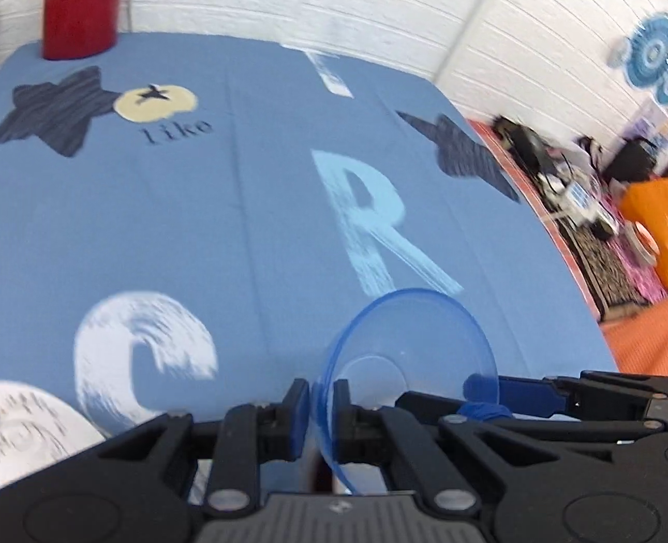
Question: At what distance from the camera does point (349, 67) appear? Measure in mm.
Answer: roughly 661 millimetres

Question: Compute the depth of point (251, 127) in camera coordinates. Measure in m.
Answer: roughly 0.431 metres

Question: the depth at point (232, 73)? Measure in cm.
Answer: roughly 51.0 centimetres

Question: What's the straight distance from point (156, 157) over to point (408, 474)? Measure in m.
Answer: roughly 0.377 metres

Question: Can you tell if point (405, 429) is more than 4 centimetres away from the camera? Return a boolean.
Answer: true

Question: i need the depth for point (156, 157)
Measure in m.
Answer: roughly 0.351 metres

